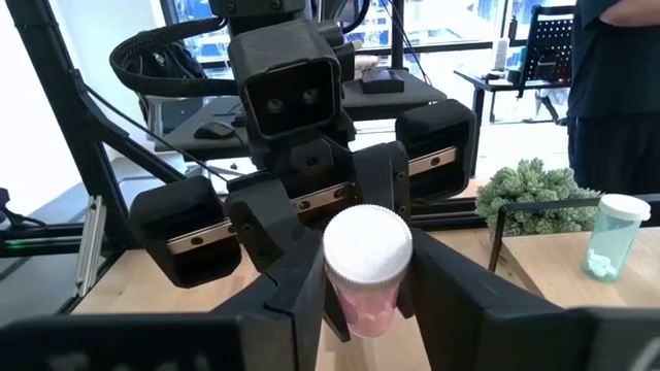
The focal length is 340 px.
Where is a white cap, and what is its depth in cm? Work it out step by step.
Location: (367, 237)
Edges: (367, 205), (367, 288)
Apparent size = 288 − 205 = 83 px
Real size ≈ 2.5 cm
Depth = focal length × real size ÷ apparent size = 340 × 2.5 ÷ 83 = 10.2 cm
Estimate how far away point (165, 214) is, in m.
0.156
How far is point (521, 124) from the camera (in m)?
3.589
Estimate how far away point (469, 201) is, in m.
0.603
